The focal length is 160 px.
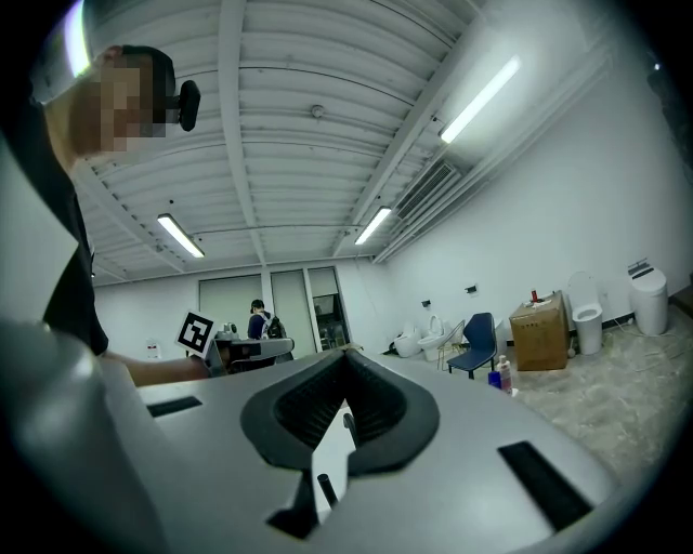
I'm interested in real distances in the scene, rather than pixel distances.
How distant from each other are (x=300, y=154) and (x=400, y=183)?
1.509 metres

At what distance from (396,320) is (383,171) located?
11.502 feet

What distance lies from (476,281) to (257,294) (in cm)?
430.0

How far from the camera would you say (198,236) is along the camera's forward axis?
213.4 cm

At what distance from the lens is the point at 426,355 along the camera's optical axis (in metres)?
2.628

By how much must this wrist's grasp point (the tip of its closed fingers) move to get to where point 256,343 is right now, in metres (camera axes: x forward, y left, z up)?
(0.127, 0.146, -0.063)

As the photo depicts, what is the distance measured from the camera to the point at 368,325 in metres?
3.857

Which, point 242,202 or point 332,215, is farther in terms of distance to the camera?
point 332,215

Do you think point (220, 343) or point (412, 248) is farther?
point (412, 248)

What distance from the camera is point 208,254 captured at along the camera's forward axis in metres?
2.715

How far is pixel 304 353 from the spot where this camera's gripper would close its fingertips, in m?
3.792

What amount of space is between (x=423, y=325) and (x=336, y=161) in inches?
141.93

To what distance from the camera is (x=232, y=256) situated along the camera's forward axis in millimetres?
3106

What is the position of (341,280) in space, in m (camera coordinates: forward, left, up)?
(4.060, 0.214, -0.207)

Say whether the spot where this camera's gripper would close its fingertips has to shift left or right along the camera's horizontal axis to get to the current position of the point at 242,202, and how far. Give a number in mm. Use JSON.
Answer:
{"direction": "left", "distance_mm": 1294}

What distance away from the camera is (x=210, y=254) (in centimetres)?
275.9

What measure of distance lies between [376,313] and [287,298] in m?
2.182

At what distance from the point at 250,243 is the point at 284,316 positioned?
1.707 meters

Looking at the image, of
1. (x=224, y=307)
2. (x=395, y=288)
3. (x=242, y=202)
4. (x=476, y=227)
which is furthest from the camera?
(x=395, y=288)

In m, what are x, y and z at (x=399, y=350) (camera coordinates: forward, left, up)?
(3.258, -1.049, -1.673)

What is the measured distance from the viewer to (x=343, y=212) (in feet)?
8.934

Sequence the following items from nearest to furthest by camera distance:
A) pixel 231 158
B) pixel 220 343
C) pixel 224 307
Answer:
pixel 220 343, pixel 231 158, pixel 224 307

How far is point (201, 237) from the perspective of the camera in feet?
7.218

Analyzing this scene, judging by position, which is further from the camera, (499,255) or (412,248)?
(412,248)

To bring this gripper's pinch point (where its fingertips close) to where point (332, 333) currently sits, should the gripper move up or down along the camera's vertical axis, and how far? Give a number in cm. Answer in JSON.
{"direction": "down", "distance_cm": 139.3}

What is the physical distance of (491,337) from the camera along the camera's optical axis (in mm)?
1238

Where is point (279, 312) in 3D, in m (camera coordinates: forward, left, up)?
(3.451, 1.575, -0.891)
